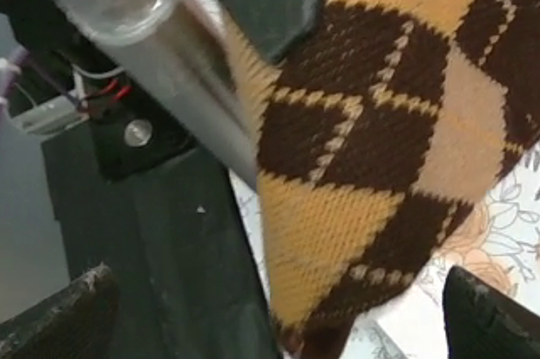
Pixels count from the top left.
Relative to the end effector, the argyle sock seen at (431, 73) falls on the right.
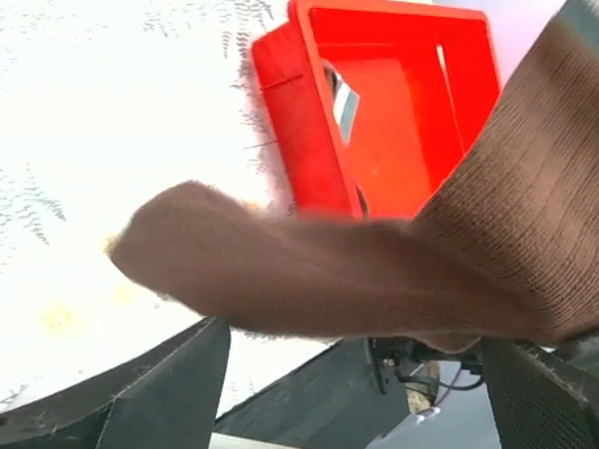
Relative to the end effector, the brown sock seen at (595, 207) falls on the right.
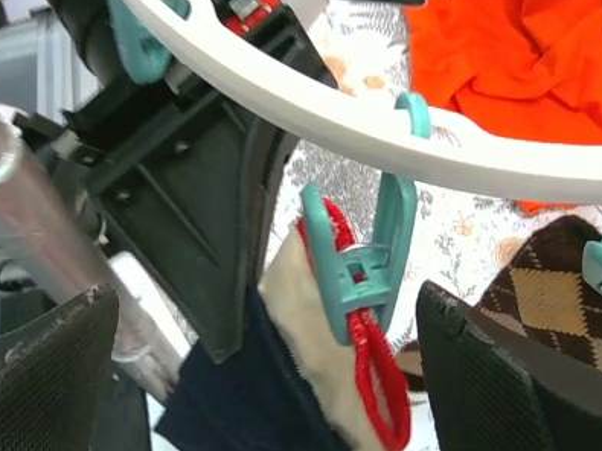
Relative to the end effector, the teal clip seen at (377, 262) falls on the right.
